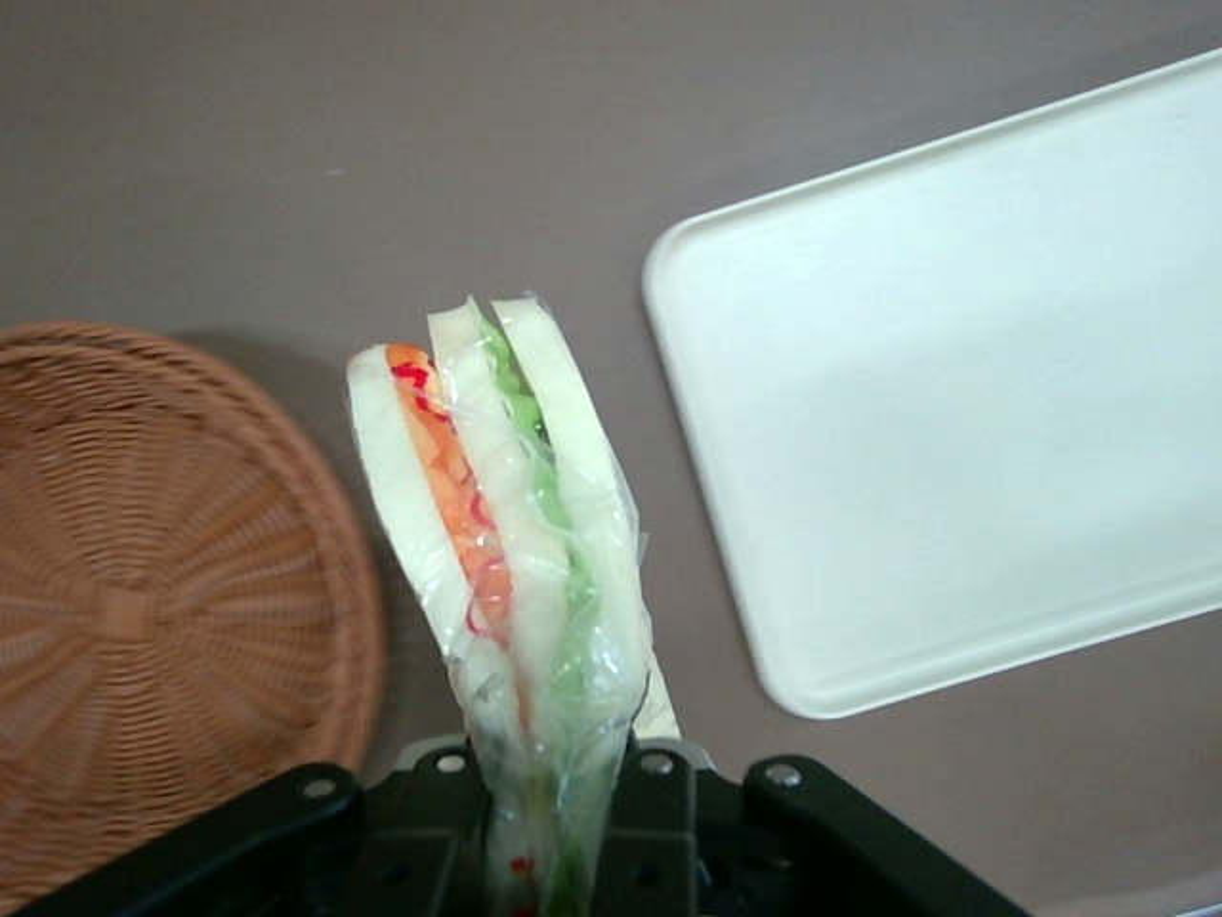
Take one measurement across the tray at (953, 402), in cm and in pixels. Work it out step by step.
True span: about 26.8 cm
Edge pixels: (923, 146), (1075, 647)
Span in pixels = sqrt((1075 - 923)^2 + (647 - 146)^2) = 524 px
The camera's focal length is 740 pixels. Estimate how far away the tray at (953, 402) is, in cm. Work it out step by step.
Distance from the camera = focal length * true span / span in pixels = 740 * 26.8 / 524 = 37.8 cm
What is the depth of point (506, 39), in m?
0.38
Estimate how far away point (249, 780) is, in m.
0.38
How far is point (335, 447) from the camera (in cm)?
39.2
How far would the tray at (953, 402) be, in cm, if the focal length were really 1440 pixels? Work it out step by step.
Distance from the camera = focal length * true span / span in pixels = 1440 * 26.8 / 524 = 73.6 cm
